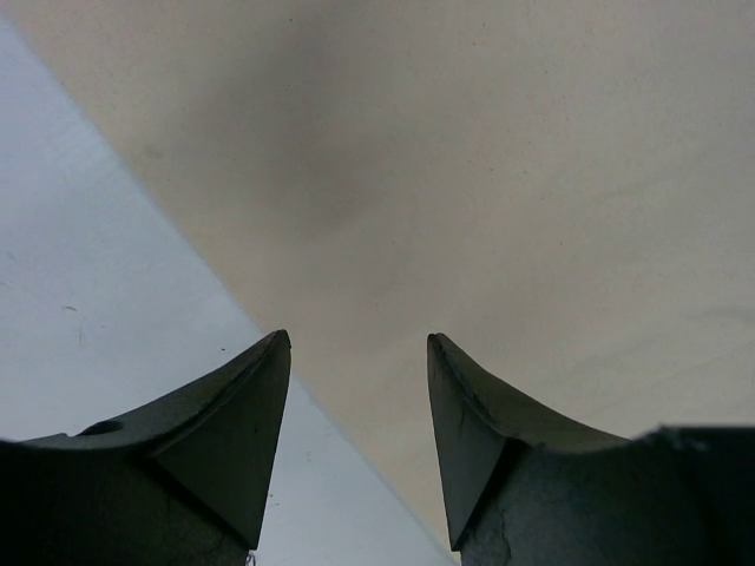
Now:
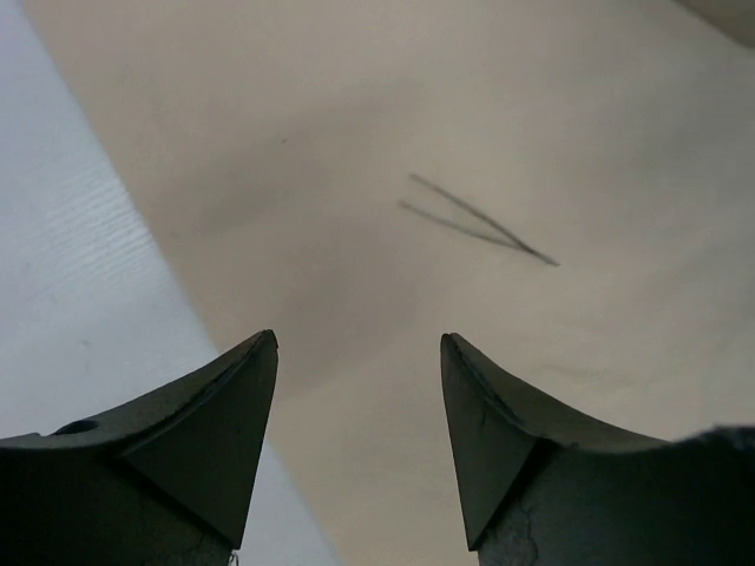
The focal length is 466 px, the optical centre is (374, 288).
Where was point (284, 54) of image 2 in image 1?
out of view
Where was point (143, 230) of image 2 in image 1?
[106, 150]
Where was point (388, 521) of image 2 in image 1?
hidden
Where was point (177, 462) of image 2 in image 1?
on the gripper
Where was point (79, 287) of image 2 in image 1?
[39, 239]
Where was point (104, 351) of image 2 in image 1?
[97, 319]
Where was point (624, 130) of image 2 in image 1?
out of view
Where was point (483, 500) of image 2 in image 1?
on the gripper
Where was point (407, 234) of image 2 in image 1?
[525, 127]
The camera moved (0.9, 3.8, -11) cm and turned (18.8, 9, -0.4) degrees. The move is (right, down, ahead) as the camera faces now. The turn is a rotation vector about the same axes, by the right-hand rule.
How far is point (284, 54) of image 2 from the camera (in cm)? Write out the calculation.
Match in image 1: out of view, so can't triangulate
Depth ≈ 28.0 cm
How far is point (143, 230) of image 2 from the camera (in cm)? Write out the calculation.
Match in image 1: (106, 150)
Lens distortion: small
Without the rotation = (106, 150) rotated by (-18.8, -9, 0.4) degrees = (14, 299)
Parallax in x = 14 - 143 = -129 px
Pixels from centre = 14 - 374 = -360 px
Depth = (focal length × move right - pixels from centre × move ahead) / parallax = (466 × 0.9 - (-360) × (-11)) / (-129) = (419.4 - 3960) / (-129) = -3540.6 / (-129) = 27.4 cm
